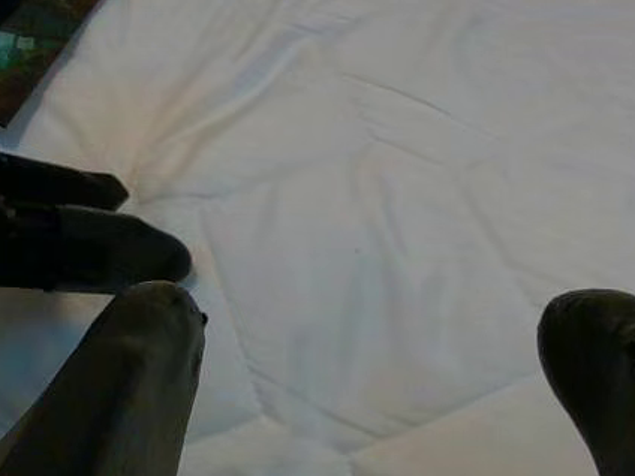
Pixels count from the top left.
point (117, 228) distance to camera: 22.0 cm
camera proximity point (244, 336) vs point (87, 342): point (87, 342)
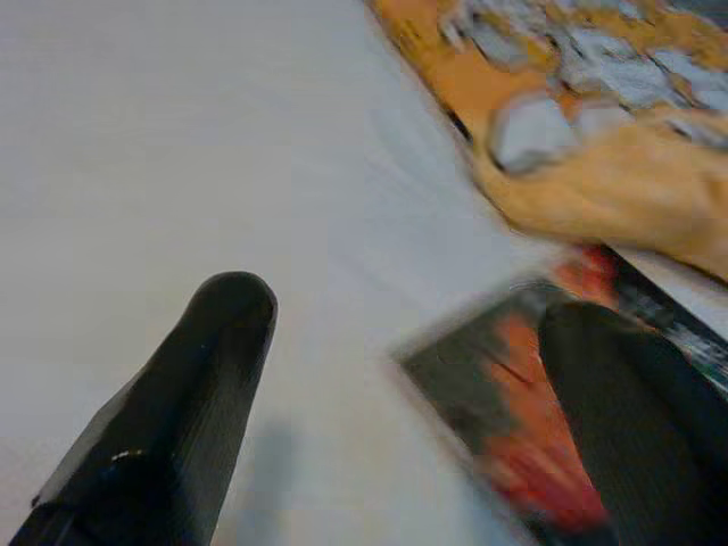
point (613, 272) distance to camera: 24.0 cm
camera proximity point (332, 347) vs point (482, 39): point (332, 347)
